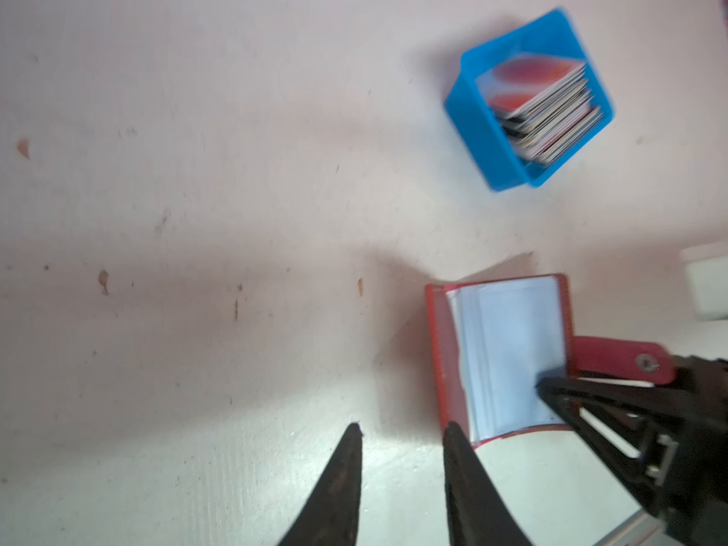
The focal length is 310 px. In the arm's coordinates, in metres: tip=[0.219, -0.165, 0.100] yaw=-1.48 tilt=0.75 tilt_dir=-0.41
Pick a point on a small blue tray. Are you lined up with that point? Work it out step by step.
Small blue tray: at (484, 141)
Going straight down, the gripper lands at: (335, 390)
Offset right in the image ≈ 0.093 m
Offset up in the image ≈ 0.153 m
Image right, in the arm's axes = (cos(yaw), sin(yaw)) = (cos(-1.48), sin(-1.48)) = (0.091, -0.996)
Image up, in the arm's axes = (-sin(yaw), cos(yaw)) = (0.996, 0.091)
Move = offset right × image right + offset up × image up = 0.093 × (0.091, -0.996) + 0.153 × (0.996, 0.091) = (0.161, -0.079) m
Target = tip + move = (0.219, -0.165) + (0.161, -0.079) = (0.380, -0.244) m
Distance to move = √(0.161² + (-0.079)²) = 0.179 m
Lined up (within 0.02 m)? 0.179 ≥ 0.02, so no
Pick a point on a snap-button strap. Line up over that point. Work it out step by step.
Snap-button strap: at (620, 360)
Going straight down, the gripper lands at: (335, 390)
Offset right in the image ≈ 0.170 m
Offset up in the image ≈ 0.013 m
Image right, in the arm's axes = (cos(yaw), sin(yaw)) = (cos(-1.48), sin(-1.48)) = (0.091, -0.996)
Image up, in the arm's axes = (-sin(yaw), cos(yaw)) = (0.996, 0.091)
Move = offset right × image right + offset up × image up = 0.170 × (0.091, -0.996) + 0.013 × (0.996, 0.091) = (0.028, -0.168) m
Target = tip + move = (0.219, -0.165) + (0.028, -0.168) = (0.247, -0.333) m
Distance to move = √(0.028² + (-0.168)²) = 0.170 m
Lined up to begin with (within 0.02 m)? 0.170 ≥ 0.02, so no
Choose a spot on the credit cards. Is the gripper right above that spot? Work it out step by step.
Credit cards: at (541, 103)
Going straight down, the gripper lands at: (335, 390)
Offset right in the image ≈ 0.130 m
Offset up in the image ≈ 0.180 m
Image right, in the arm's axes = (cos(yaw), sin(yaw)) = (cos(-1.48), sin(-1.48)) = (0.091, -0.996)
Image up, in the arm's axes = (-sin(yaw), cos(yaw)) = (0.996, 0.091)
Move = offset right × image right + offset up × image up = 0.130 × (0.091, -0.996) + 0.180 × (0.996, 0.091) = (0.191, -0.113) m
Target = tip + move = (0.219, -0.165) + (0.191, -0.113) = (0.410, -0.278) m
Distance to move = √(0.191² + (-0.113)²) = 0.222 m
Lined up (within 0.02 m)? 0.222 ≥ 0.02, so no
